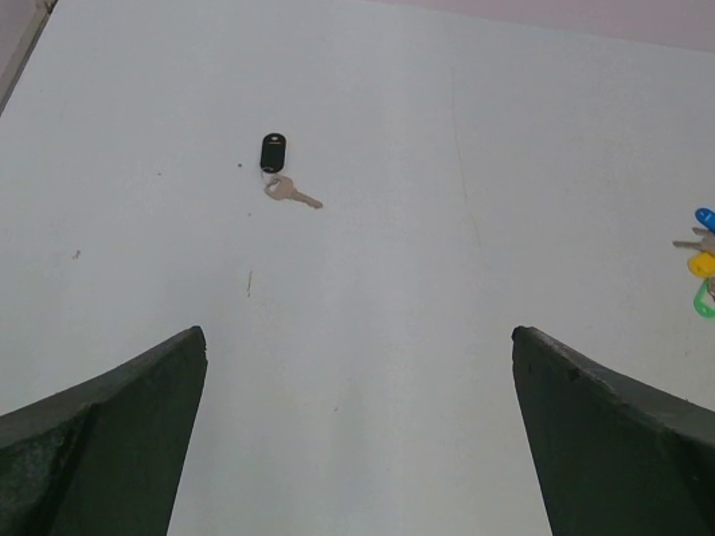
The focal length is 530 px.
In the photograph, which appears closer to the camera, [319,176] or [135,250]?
[135,250]

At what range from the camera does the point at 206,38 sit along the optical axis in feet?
1.84

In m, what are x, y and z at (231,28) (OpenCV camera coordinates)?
(-0.136, -0.258, 0.573)

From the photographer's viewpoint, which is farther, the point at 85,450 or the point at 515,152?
the point at 515,152

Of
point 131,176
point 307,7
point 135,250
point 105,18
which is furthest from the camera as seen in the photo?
point 307,7

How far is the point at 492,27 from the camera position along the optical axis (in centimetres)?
62.8

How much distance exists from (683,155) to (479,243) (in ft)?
0.91

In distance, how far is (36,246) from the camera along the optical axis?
1.386 feet

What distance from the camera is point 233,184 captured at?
1.557ft

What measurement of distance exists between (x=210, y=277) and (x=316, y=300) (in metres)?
0.09

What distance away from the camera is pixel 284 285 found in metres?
0.43

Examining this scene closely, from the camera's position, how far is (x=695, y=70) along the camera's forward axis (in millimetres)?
635

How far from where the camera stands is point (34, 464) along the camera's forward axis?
73 mm

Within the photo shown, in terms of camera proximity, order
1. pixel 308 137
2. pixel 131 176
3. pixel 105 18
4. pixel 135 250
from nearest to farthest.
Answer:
pixel 135 250 < pixel 131 176 < pixel 308 137 < pixel 105 18

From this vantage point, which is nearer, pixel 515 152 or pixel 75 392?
pixel 75 392

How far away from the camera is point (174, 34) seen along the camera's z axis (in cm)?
55.9

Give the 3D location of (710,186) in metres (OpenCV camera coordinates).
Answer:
(0.371, -0.086, 0.545)

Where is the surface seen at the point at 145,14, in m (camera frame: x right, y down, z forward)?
(-0.227, -0.272, 0.569)

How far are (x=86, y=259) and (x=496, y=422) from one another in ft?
1.14

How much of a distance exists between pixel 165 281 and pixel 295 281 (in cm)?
10.2

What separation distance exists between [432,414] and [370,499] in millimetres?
77

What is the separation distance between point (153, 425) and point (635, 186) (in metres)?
0.55

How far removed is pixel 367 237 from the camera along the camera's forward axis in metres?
0.46
